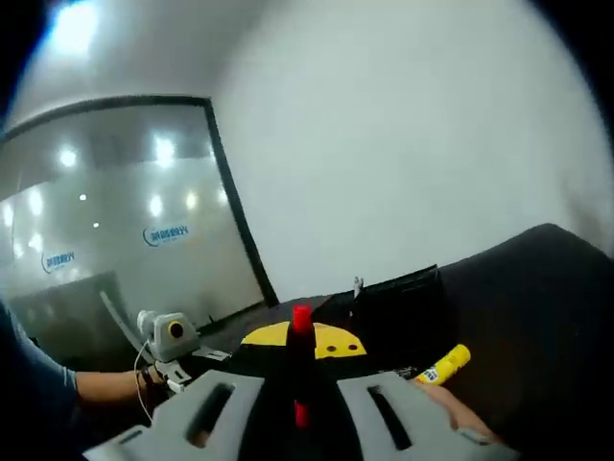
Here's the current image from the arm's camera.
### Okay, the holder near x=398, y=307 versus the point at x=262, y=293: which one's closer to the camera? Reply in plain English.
Of the point at x=262, y=293 and the holder near x=398, y=307, the one nearer the lens is the holder near x=398, y=307.

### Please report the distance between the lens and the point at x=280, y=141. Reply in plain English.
The distance from the camera to the point at x=280, y=141 is 0.849 m.

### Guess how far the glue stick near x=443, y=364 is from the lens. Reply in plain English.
The range from the camera to the glue stick near x=443, y=364 is 0.152 m.

